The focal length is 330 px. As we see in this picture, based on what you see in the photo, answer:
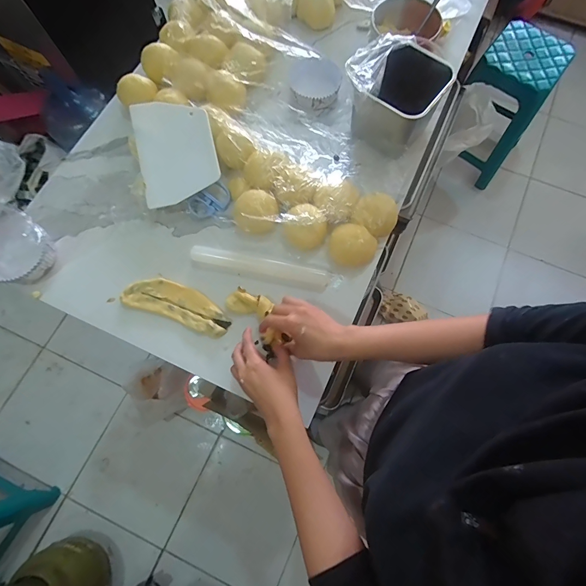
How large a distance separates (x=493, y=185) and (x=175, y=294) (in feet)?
4.990

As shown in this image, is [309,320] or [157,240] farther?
[157,240]

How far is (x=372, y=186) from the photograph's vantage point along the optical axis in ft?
1.774

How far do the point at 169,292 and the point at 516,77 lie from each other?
1.350m

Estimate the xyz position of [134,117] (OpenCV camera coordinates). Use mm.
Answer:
(-265, -294, 571)

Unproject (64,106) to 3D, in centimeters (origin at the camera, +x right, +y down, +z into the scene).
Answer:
(-78.8, -64.4, 119.3)

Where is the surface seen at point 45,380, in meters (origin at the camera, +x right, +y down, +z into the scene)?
(-0.969, 0.346, 1.329)

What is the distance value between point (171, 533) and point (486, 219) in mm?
1765

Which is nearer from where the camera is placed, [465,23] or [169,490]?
[465,23]

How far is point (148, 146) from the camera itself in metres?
0.564

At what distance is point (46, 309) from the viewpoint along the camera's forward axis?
138.0 centimetres

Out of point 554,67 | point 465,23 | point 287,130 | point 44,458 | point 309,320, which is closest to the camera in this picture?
point 309,320

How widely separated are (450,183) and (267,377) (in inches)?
54.82

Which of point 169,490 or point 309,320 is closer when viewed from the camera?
point 309,320

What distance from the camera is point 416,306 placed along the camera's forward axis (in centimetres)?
126.6

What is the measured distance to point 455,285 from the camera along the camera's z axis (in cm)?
145.7

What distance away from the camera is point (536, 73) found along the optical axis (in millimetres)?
1105

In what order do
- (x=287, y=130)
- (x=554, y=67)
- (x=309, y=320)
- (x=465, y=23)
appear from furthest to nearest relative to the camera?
(x=554, y=67)
(x=465, y=23)
(x=287, y=130)
(x=309, y=320)

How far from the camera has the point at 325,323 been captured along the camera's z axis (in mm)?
431

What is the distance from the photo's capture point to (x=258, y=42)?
583 mm

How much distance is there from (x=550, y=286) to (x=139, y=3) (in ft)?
6.368

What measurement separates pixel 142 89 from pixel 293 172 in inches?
12.77

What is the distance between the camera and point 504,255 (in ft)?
4.563
